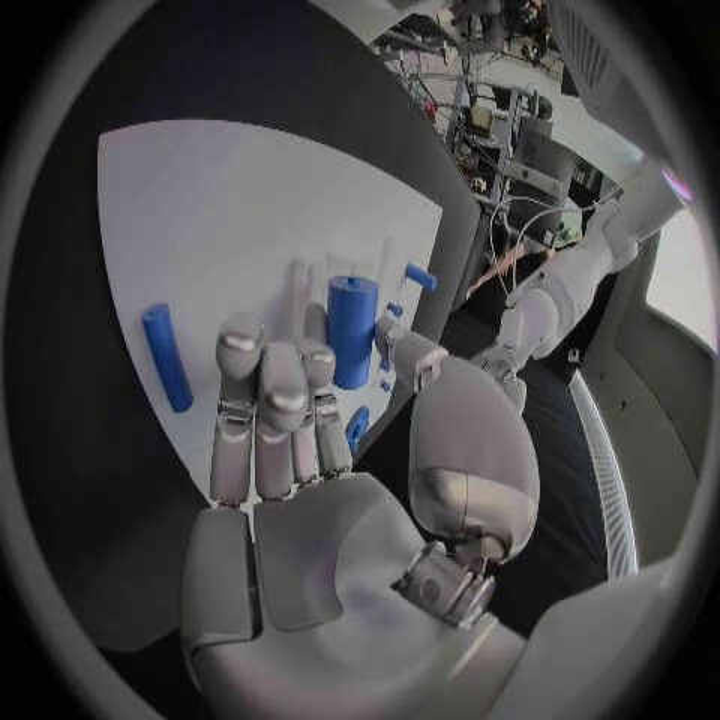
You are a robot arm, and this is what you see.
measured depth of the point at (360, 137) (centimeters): 12.3
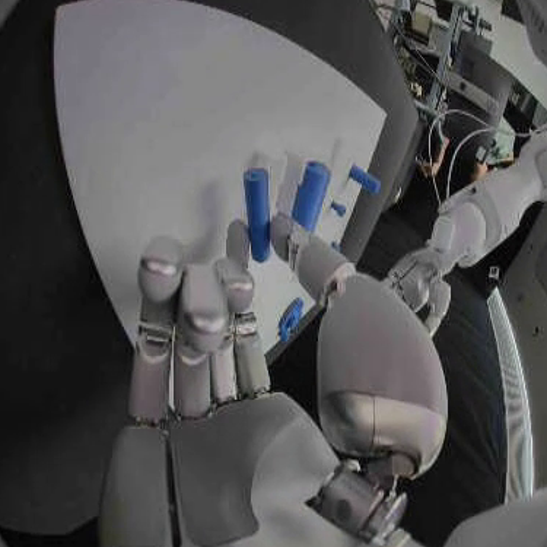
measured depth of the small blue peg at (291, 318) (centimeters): 35.5
